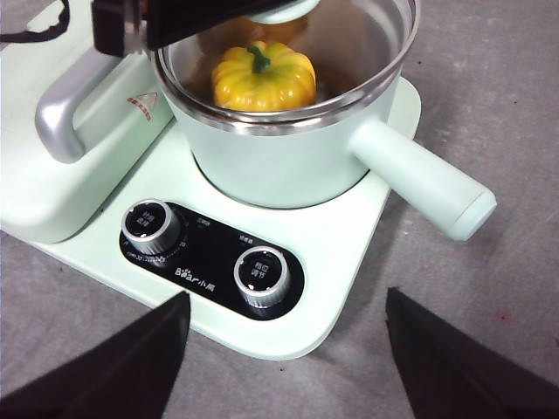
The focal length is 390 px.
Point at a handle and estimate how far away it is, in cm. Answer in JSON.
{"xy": [451, 200], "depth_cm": 20.0}
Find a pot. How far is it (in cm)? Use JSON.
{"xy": [298, 157], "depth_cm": 23.0}
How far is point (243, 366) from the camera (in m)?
0.281
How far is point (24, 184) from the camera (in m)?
0.266
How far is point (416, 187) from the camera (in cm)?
21.2
